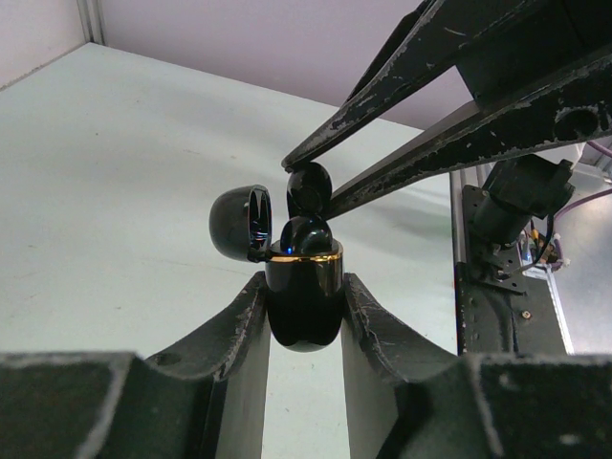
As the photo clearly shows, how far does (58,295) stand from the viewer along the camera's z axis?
1.326 ft

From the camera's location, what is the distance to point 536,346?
0.444 m

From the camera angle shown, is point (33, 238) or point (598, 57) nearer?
point (598, 57)

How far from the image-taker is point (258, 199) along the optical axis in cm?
11.7

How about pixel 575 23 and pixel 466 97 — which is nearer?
pixel 575 23

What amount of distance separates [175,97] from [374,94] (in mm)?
655

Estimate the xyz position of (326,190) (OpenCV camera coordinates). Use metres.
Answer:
(0.007, -0.013, 0.135)

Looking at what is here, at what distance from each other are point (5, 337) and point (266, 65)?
622 millimetres

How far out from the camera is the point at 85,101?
25.42 inches

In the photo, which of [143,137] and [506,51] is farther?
[143,137]

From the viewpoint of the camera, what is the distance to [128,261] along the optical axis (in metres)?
0.446

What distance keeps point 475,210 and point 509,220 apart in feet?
0.217

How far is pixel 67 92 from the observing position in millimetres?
657

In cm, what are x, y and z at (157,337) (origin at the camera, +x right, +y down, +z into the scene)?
(-14.0, 10.1, 38.9)

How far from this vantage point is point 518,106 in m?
0.103

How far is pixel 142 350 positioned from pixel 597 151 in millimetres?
825

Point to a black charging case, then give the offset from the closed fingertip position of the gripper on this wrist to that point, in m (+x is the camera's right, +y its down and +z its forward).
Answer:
[305, 316], offset (-0.001, 0.004, -0.038)

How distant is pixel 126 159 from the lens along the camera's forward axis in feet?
1.854
